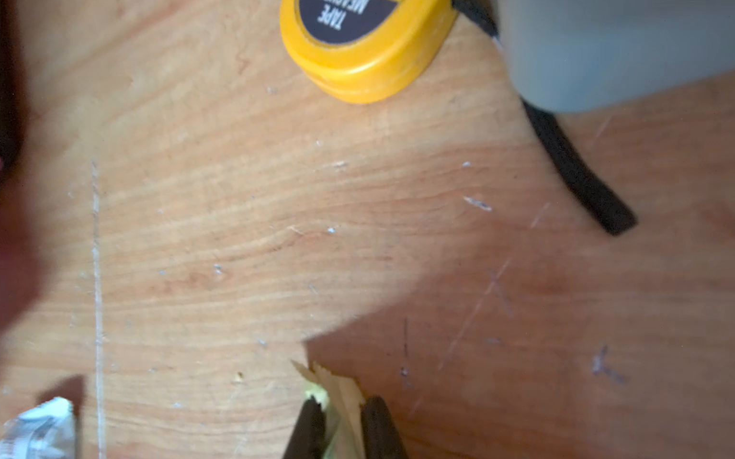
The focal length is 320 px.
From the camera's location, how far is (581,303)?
3.49 inches

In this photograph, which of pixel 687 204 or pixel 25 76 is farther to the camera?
pixel 25 76

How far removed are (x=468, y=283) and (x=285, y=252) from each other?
68 mm

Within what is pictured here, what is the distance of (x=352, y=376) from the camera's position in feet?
0.357

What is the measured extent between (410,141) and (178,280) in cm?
12.1

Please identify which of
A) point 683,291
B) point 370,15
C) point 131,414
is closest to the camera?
point 683,291

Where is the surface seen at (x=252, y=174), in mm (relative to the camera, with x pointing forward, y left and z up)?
(137, 50, 22)

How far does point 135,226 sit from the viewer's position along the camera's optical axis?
16.4 centimetres

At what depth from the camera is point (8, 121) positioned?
21.9 cm

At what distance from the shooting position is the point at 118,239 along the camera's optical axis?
168 mm

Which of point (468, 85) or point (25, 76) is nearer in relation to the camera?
point (468, 85)

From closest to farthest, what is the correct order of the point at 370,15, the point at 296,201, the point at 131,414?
1. the point at 370,15
2. the point at 296,201
3. the point at 131,414

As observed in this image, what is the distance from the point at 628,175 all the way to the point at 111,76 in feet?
0.856

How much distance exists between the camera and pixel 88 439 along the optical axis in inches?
6.18

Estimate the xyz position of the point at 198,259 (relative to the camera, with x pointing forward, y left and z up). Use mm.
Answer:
(142, 78, -13)

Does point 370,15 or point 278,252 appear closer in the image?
point 370,15

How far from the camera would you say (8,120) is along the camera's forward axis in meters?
0.221

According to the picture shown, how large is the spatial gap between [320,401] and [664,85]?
0.118 m

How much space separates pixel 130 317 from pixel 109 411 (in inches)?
1.82

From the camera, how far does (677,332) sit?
81 mm

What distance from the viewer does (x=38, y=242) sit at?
20.1 cm

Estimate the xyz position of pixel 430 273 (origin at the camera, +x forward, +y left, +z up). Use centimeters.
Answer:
(10.4, -1.9, -1.3)

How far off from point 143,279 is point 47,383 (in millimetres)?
103
